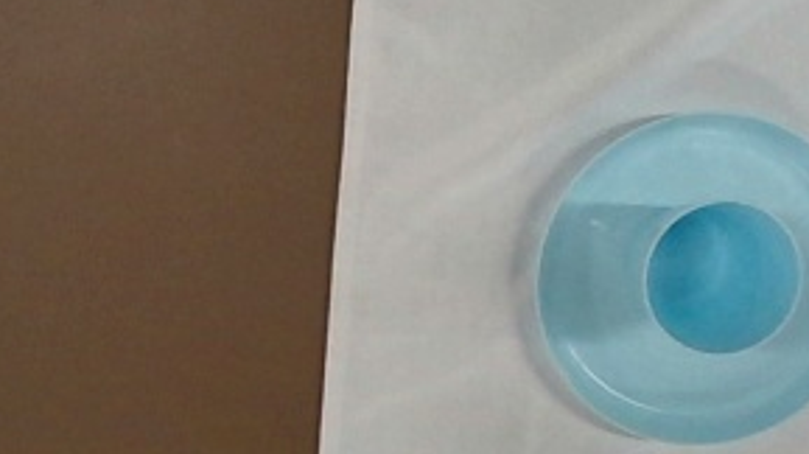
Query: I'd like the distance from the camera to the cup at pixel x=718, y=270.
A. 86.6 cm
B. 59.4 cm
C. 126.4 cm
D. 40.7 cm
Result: B
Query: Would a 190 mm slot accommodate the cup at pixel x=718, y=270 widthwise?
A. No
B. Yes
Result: B
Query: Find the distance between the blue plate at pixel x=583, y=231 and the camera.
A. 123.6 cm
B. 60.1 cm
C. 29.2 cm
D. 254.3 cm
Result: B
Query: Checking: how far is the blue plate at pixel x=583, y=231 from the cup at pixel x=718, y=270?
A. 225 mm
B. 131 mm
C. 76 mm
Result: C
